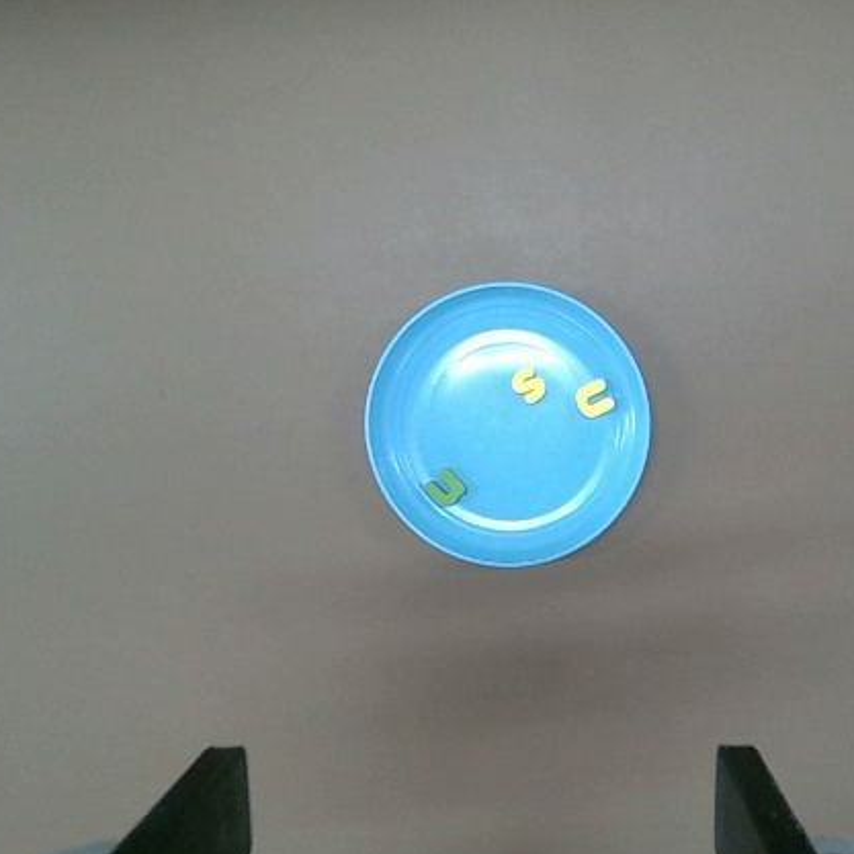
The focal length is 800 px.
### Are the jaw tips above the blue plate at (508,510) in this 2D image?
No.

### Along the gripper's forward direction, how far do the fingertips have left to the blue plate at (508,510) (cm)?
Only counting the approach direction, the blue plate at (508,510) is forward of the fingertip plane by 41.1cm.

